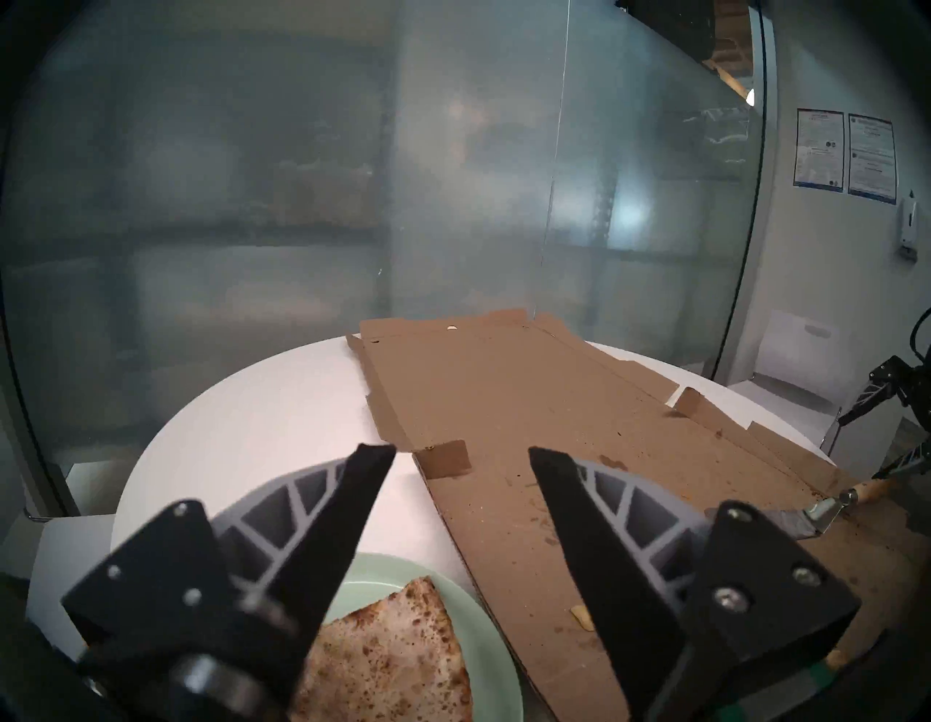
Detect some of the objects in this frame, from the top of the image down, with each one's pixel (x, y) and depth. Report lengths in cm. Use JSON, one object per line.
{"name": "light green plate", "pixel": [370, 578], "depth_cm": 23.2}
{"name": "pizza slice", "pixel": [397, 657], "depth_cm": 17.3}

